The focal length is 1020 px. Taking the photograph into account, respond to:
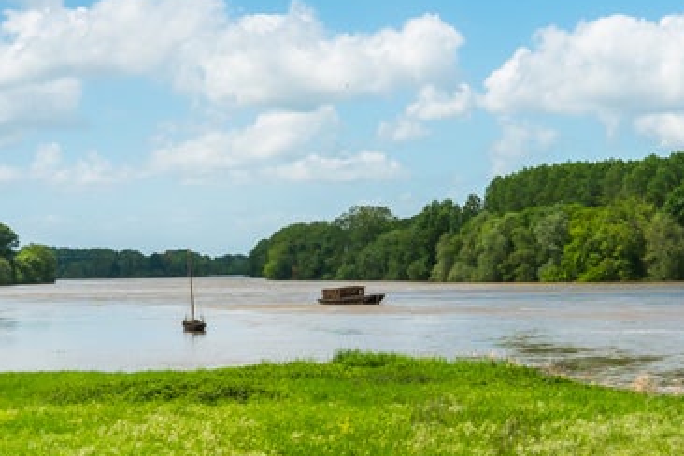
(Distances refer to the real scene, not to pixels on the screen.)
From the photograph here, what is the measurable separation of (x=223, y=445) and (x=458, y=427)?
5.70m

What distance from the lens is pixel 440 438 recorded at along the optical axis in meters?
21.4

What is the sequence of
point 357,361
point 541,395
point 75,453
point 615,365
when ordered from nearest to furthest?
1. point 75,453
2. point 541,395
3. point 357,361
4. point 615,365

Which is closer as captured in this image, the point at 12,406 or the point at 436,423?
the point at 436,423

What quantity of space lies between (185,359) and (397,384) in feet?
90.7

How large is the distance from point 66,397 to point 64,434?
32.3 ft

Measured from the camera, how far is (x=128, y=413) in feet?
85.1

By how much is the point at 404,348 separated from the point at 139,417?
3709 cm

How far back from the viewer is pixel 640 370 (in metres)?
46.7

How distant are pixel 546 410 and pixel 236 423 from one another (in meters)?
7.89

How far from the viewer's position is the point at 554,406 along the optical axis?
1042 inches

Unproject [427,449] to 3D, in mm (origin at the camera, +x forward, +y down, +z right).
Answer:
(19872, 4292, 1648)

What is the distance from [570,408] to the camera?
86.2ft

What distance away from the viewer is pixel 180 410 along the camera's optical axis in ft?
87.8

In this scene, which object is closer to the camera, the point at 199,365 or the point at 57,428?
the point at 57,428

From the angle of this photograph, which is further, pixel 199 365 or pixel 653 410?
pixel 199 365

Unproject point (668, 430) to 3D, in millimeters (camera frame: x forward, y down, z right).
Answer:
(22794, 4501, 7246)

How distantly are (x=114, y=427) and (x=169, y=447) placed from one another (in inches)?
139

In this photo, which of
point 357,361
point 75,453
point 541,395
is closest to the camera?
point 75,453

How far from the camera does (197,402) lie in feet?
94.1

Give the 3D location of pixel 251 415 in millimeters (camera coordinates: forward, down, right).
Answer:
(24820, 4555, -2203)

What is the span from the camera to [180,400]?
94.5 feet

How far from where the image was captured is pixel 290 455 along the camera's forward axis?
19321 millimetres
